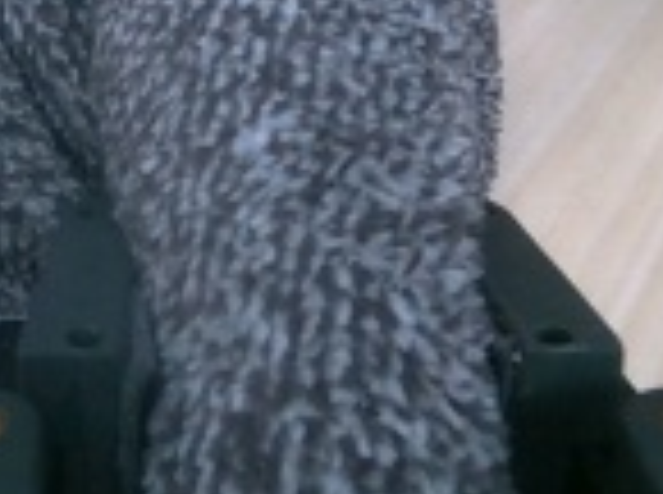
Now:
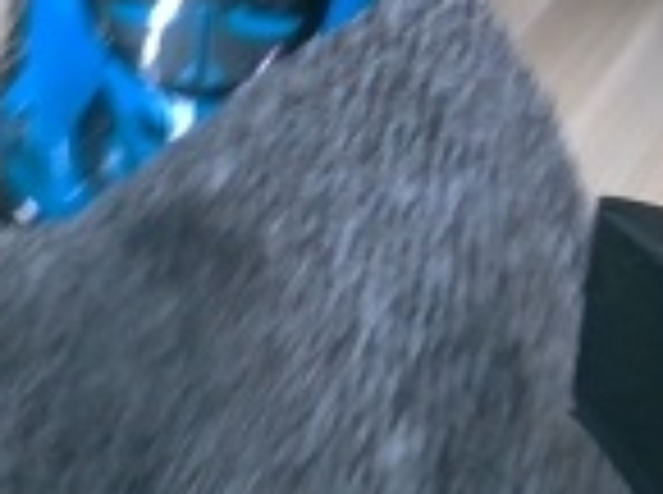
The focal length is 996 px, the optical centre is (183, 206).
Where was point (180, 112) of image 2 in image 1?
moved
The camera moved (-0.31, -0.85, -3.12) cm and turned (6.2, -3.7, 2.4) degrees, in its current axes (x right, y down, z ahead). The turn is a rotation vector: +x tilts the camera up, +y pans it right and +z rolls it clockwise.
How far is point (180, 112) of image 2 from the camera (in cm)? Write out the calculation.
In image 1: it moved, so can't triangulate
Estimated depth ≈ 16.1 cm
